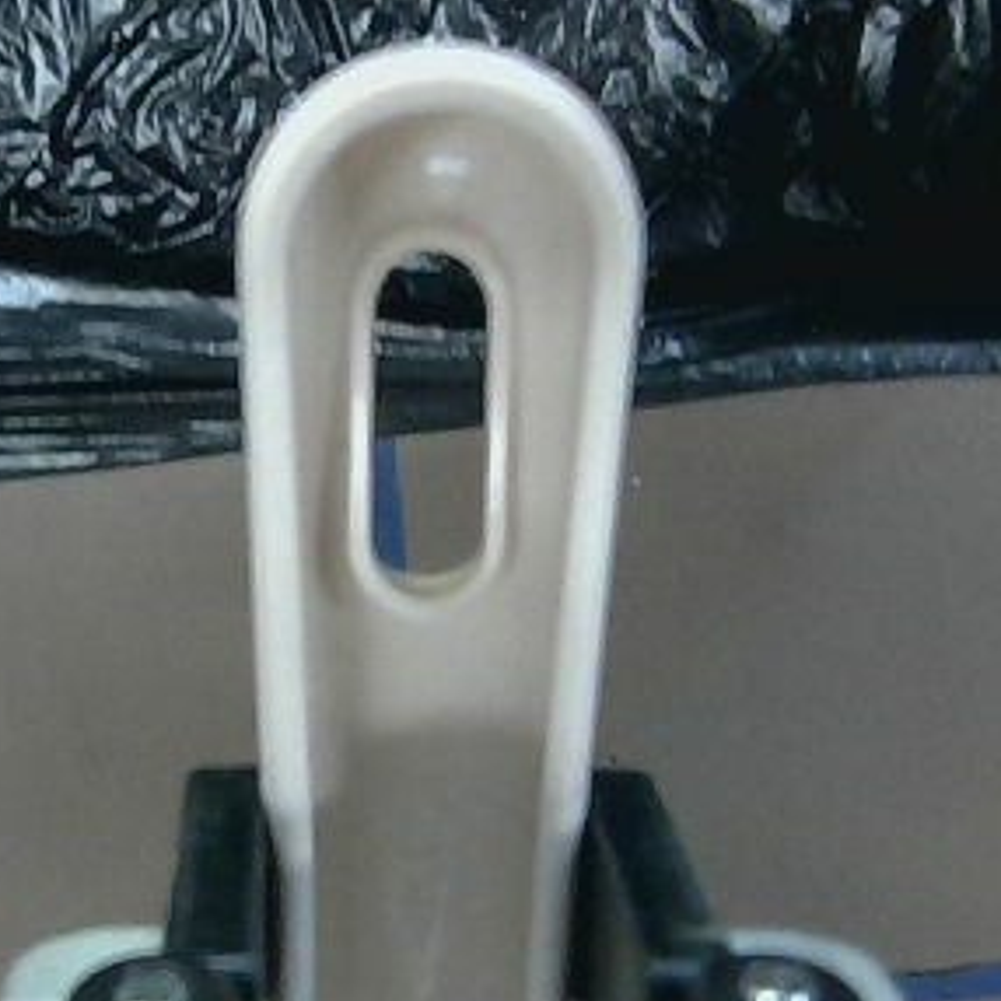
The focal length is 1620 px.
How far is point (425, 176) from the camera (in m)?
0.139
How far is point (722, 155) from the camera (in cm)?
34.3
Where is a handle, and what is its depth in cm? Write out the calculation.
Pixel: (425, 701)
Opposite edges: (258, 649), (596, 679)
Span in the image = √((596 − 258)² + (679 − 649)²) = 339 px
Actual span ≈ 3.0 cm
Depth = focal length × actual span / span in the image = 1620 × 3.0 / 339 = 14.3 cm
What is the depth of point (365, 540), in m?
0.154
